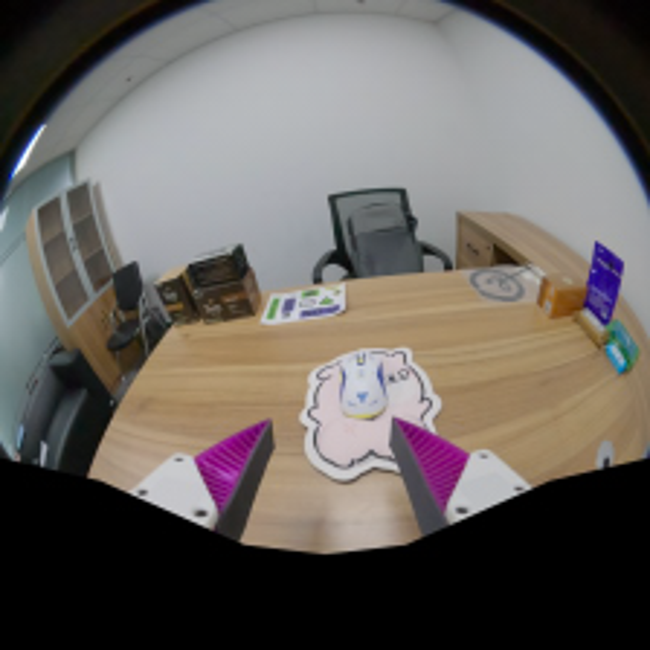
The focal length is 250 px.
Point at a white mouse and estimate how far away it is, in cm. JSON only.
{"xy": [364, 396], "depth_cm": 32.4}
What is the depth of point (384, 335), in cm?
46.9
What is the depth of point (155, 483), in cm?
6.6
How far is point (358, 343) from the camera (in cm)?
46.3
